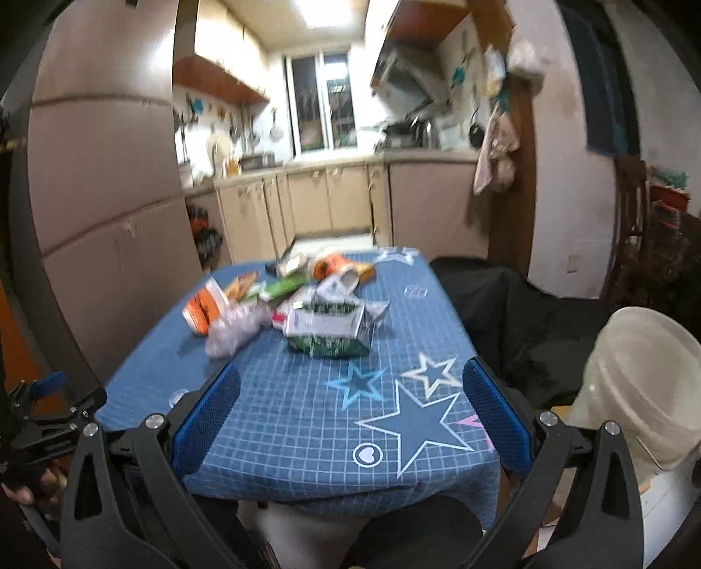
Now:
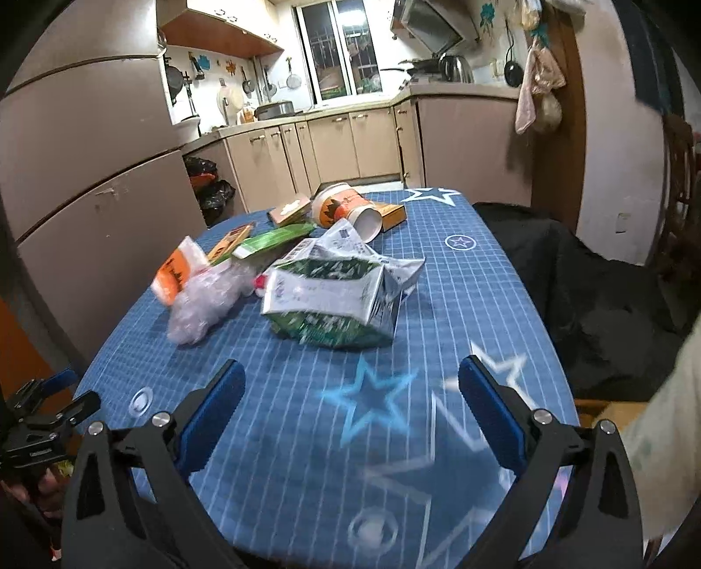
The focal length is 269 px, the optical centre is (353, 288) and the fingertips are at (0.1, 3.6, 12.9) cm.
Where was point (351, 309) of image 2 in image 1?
[344, 332]
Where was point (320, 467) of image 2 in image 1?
[331, 422]
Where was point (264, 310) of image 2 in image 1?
[286, 334]
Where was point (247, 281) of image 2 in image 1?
[266, 316]
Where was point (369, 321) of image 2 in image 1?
[357, 338]
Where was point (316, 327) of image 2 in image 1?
[320, 345]
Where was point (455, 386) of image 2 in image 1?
[409, 375]
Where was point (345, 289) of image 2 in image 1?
[340, 320]
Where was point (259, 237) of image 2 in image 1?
[272, 285]
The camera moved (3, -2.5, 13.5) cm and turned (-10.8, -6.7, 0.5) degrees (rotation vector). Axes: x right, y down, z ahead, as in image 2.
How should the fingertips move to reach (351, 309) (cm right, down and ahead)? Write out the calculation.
In image 1: (344, 332)
Lens distortion: small
Corrected for the turn = (344, 332) rotated by (10.8, 6.7, -0.5) degrees = (376, 281)
Parallax in y = 281 - 309 = -28 px
Pixels from centre = 281 - 288 = -7 px
Depth = (focal length * move down - pixels from centre * move ahead) / parallax = (269 * (-2.5) - (-7) * 13.5) / (-28) = (-672.5 - (-94.5)) / (-28) = -578 / (-28) = 20.6 cm
Right of the camera = (x - centre x) * depth / focal length = (351 - 353) * 20.6 / 269 = -0.2 cm
Down from the camera = (y - centre y) * depth / focal length = (309 - 288) * 20.6 / 269 = 1.6 cm
From the fingertips = (right, down, depth) - fingertips = (-0.2, 1.6, 20.6) - (0.1, 3.6, 12.9) = (-0.3, -2.0, 7.7) cm
Between the fingers? no
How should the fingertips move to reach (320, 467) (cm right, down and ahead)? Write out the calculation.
In image 1: (331, 422)
Lens distortion: too large to triangulate
Depth: about 14.5 cm
Right of the camera: about -2.1 cm
Down from the camera: about 11.5 cm
From the fingertips = (right, down, depth) - fingertips = (-2.1, 11.5, 14.5) - (0.1, 3.6, 12.9) = (-2.2, 7.9, 1.6) cm
Between the fingers? no
